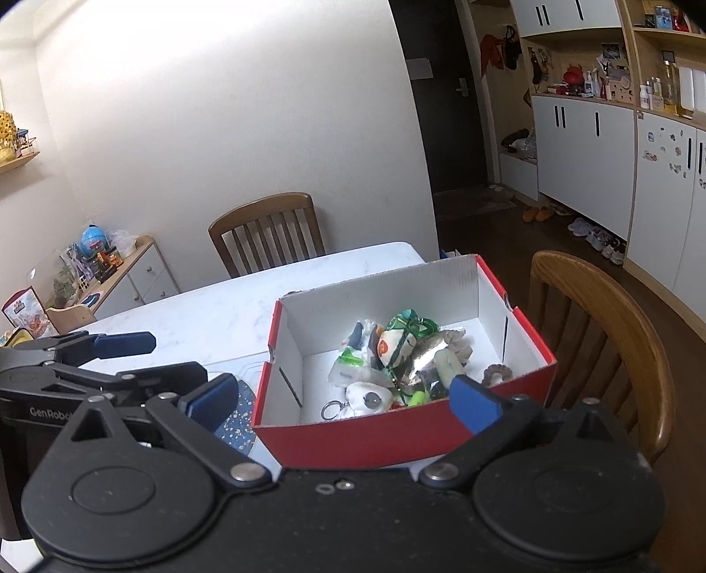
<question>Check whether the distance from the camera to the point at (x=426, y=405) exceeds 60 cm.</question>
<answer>No.</answer>
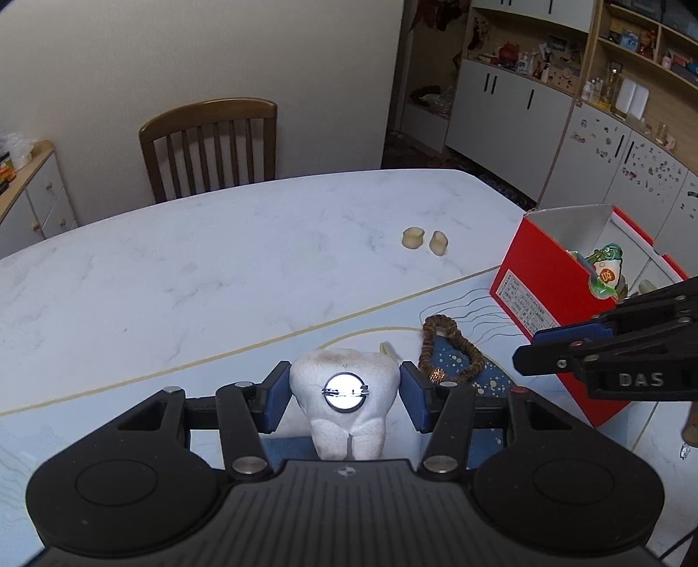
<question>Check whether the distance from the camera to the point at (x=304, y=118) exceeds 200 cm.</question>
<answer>No.</answer>
